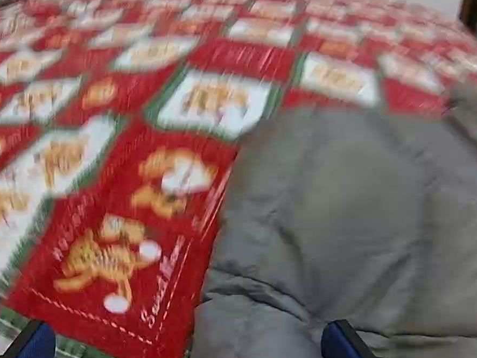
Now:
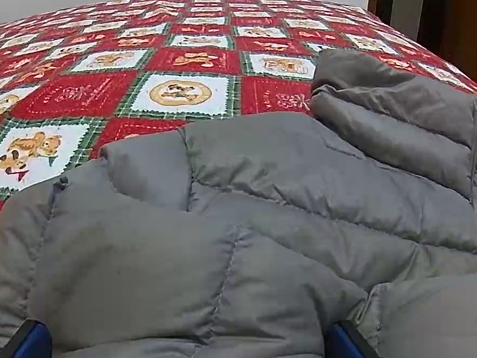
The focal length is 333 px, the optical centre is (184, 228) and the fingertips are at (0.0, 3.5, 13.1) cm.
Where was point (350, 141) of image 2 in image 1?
[476, 150]
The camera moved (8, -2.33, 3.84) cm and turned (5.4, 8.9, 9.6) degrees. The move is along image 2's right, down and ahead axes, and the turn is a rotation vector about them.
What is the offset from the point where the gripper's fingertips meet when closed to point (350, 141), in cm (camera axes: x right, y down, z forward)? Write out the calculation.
In image 1: (476, 150)
Lens distortion: too large to triangulate
Depth ≈ 16.8 cm
Right of the camera ≈ 9.4 cm
Down from the camera ≈ -4.9 cm
From the fingertips = (right, down, depth) − fingertips = (9.4, -4.9, 16.8) − (0.0, 3.5, 13.1) = (9.4, -8.4, 3.7) cm
Between the fingers? no
